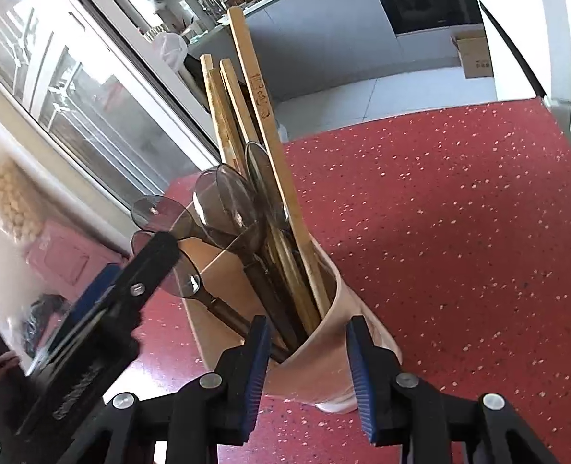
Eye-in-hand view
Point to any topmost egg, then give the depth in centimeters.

No topmost egg in view, so I can't say.

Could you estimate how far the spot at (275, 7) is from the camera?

about 139.8cm

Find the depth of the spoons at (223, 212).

about 15.9cm

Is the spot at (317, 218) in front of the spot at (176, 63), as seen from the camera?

yes

